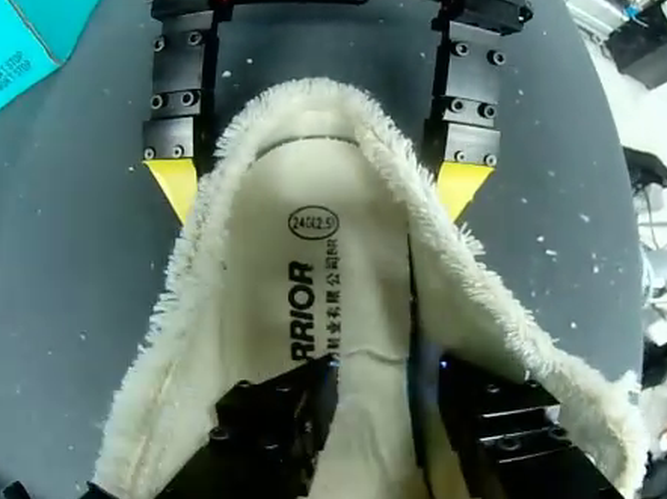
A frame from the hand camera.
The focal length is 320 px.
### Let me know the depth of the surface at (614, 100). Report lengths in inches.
44.5 in

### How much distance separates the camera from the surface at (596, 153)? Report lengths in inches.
6.3 in

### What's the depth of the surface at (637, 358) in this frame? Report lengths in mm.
149 mm

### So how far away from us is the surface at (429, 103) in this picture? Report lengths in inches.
5.7 in

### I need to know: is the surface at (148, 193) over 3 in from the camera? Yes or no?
yes

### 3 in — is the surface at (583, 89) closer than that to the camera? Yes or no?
no

